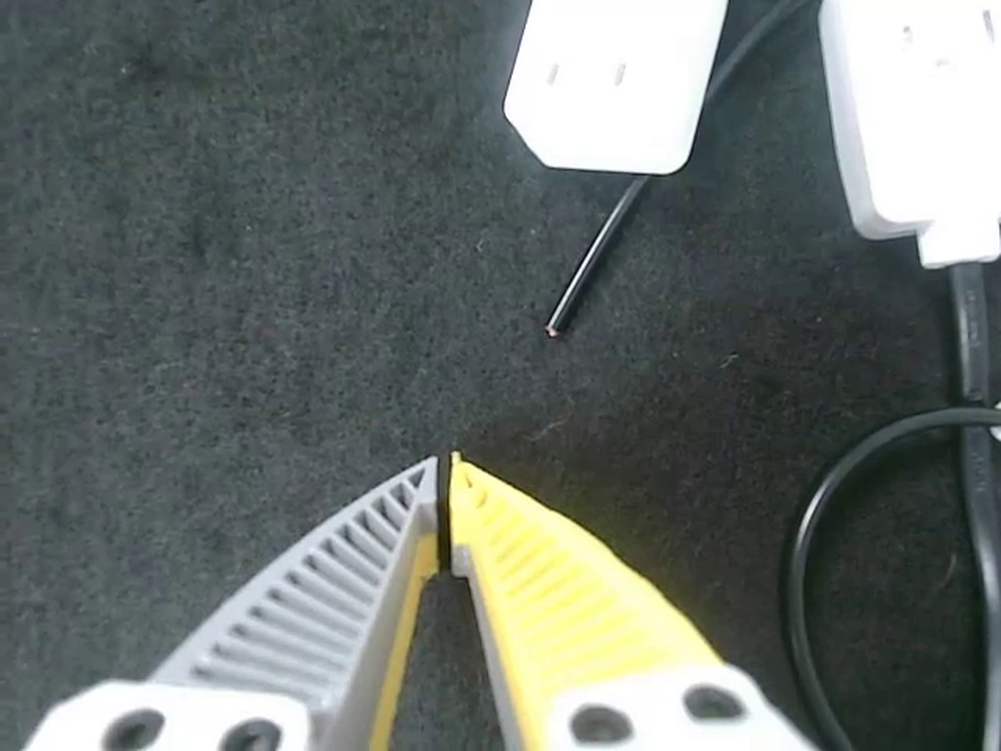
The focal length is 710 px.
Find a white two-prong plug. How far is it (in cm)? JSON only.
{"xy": [606, 89], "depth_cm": 11.9}
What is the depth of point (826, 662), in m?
0.130
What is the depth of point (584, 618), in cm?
8.7
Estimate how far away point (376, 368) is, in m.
0.137
